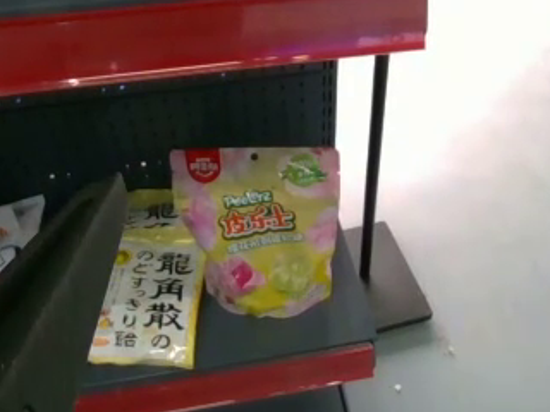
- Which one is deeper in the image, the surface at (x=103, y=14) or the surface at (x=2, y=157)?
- I think the surface at (x=2, y=157).
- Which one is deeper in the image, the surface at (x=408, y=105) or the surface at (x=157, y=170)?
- I think the surface at (x=408, y=105).
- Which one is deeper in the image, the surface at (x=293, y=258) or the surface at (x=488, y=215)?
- I think the surface at (x=488, y=215).
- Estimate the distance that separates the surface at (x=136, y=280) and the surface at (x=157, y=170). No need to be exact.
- About 0.18 metres apart.
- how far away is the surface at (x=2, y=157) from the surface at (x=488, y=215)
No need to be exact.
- Roughly 1.19 metres in a straight line.
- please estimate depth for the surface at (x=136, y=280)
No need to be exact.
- Roughly 0.68 metres.
